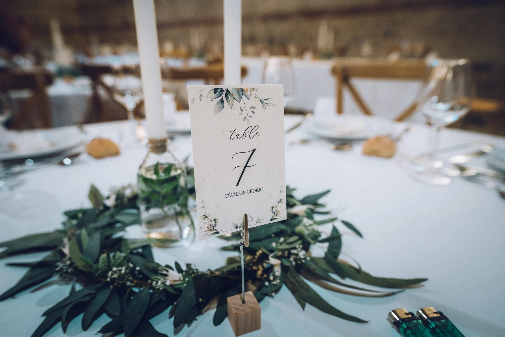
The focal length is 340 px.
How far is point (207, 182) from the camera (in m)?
0.331
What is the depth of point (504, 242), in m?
0.466
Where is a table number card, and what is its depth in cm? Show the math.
Pixel: (238, 155)
Endpoints: (236, 87), (238, 230)
Size in pixels = √((238 - 236)² + (230 - 87)²) = 143 px
Real size ≈ 14.0 cm
Depth = focal length · real size / size in pixels = 340 · 14.0 / 143 = 33.3 cm
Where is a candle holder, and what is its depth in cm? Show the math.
Pixel: (164, 195)
Endpoints: (154, 139), (172, 245)
Size in pixels = √((172 - 154)² + (245 - 139)²) = 108 px
Real size ≈ 14.1 cm
Depth = focal length · real size / size in pixels = 340 · 14.1 / 108 = 44.4 cm
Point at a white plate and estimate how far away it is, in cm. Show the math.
Pixel: (351, 127)
Endpoints: (306, 128), (392, 126)
Size in pixels = √((392 - 306)² + (128 - 126)²) = 86 px
Real size ≈ 21.3 cm
Depth = focal length · real size / size in pixels = 340 · 21.3 / 86 = 84.2 cm
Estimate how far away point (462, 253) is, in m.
0.444
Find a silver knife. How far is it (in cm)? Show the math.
Pixel: (471, 155)
Endpoints: (449, 161), (494, 147)
Size in pixels = √((494 - 449)² + (161 - 147)²) = 47 px
Real size ≈ 9.7 cm
Depth = focal length · real size / size in pixels = 340 · 9.7 / 47 = 70.2 cm
